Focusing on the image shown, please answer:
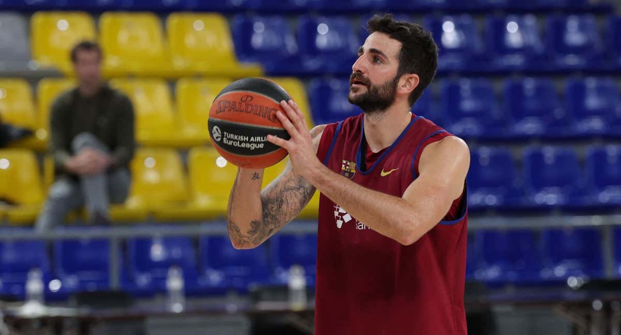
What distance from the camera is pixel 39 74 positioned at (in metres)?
15.4

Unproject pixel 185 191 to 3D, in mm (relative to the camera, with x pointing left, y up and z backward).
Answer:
(1089, -210, -14285)

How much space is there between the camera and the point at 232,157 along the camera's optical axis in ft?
18.0

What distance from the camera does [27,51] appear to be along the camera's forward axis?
15.9 m

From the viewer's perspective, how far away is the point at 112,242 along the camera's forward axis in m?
11.5

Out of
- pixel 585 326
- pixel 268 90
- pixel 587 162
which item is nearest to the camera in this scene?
pixel 268 90

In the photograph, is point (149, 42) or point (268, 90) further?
point (149, 42)

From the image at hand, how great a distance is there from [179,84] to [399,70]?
9.57 m

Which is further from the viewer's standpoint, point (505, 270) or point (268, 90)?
point (505, 270)

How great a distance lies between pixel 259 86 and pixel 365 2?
12465mm

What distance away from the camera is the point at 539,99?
16.7 meters

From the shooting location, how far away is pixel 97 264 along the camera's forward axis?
485 inches

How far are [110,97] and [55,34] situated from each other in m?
3.07

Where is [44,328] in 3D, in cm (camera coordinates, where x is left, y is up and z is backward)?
(155, -94, -953)

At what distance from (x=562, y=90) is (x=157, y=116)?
16.0ft

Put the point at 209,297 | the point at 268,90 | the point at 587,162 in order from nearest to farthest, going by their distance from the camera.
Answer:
1. the point at 268,90
2. the point at 209,297
3. the point at 587,162

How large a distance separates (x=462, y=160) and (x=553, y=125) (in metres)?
11.2

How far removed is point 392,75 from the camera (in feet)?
18.7

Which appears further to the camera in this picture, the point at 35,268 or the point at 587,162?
the point at 587,162

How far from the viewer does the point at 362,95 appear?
5.62 metres

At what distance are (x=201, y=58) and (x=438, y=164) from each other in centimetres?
1126

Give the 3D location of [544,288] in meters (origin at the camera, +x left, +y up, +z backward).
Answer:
(-2.03, -1.05, -14.23)

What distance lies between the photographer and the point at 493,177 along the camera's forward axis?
15325mm
